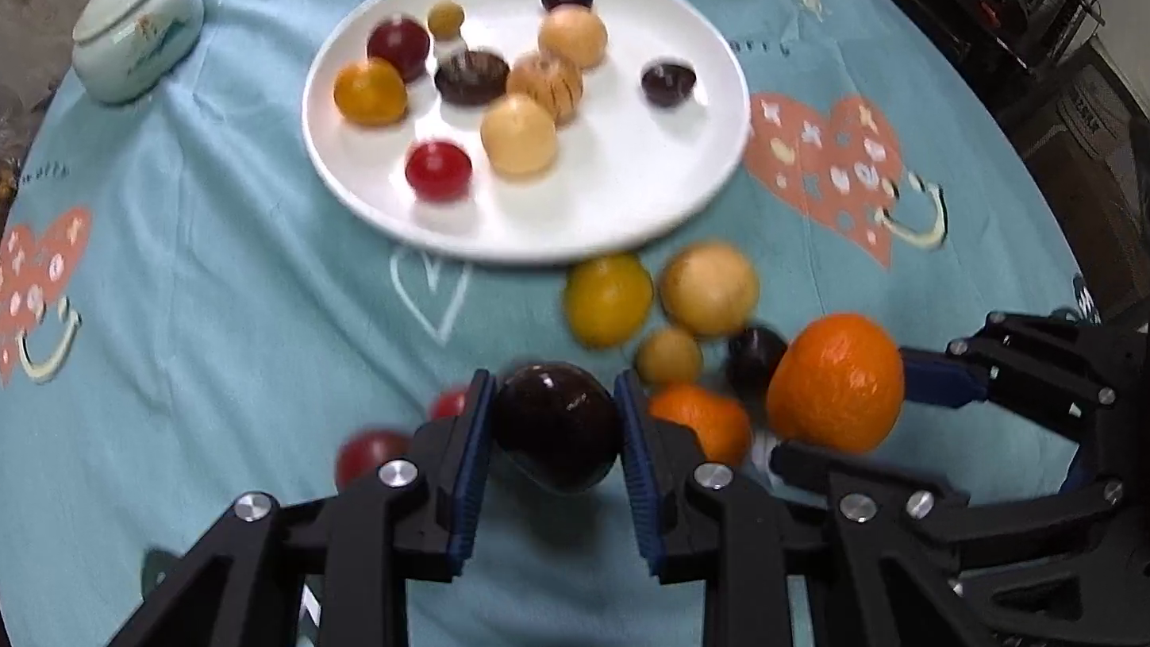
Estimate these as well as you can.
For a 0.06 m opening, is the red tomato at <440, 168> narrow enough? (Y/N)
Y

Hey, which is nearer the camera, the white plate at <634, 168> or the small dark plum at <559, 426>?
The small dark plum, by the look of it.

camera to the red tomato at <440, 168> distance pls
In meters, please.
Looks like 0.221 m.

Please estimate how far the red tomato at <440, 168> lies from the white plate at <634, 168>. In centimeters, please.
10.2 cm

